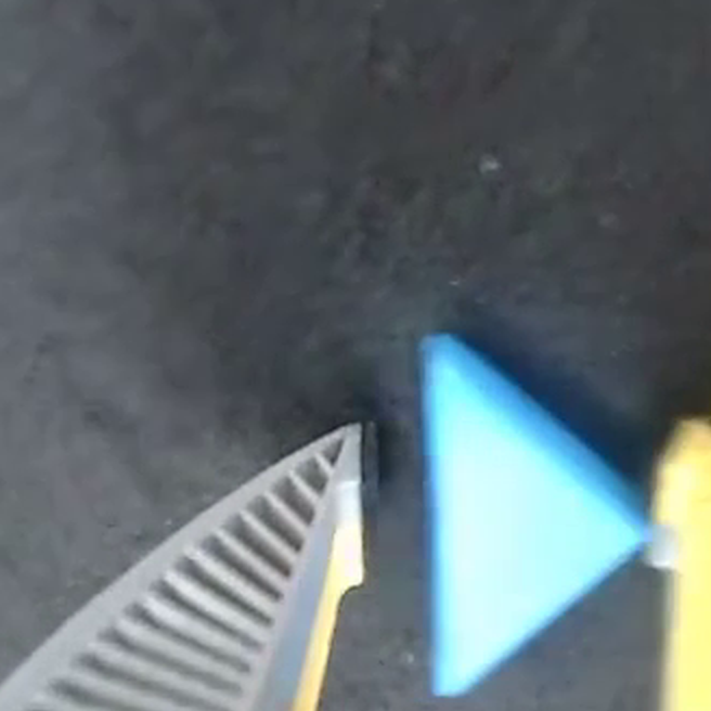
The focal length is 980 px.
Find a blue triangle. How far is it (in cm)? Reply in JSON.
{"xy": [514, 523], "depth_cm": 11.3}
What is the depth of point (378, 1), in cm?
9.3
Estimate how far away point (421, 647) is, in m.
0.131
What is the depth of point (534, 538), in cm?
11.4
